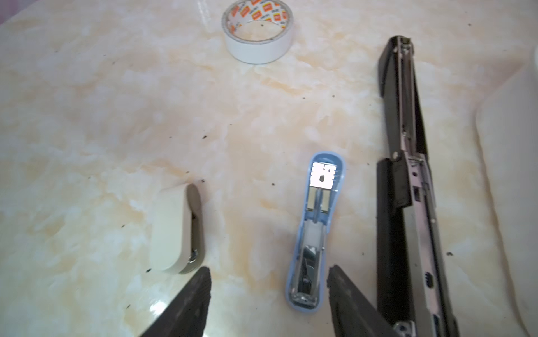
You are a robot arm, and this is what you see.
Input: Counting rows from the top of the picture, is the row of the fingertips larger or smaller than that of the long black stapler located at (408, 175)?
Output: Larger.
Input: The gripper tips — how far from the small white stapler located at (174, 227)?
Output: 7.6 cm.
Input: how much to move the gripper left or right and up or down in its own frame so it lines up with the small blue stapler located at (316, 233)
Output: Right 4.0 cm, down 2.2 cm.
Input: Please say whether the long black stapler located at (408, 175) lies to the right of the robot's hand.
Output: Yep.
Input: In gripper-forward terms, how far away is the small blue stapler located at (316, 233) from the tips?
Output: 5.0 cm.
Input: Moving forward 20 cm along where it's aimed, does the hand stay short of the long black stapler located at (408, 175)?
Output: Nope.
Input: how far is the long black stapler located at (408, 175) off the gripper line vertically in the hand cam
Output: Up 1.6 cm.
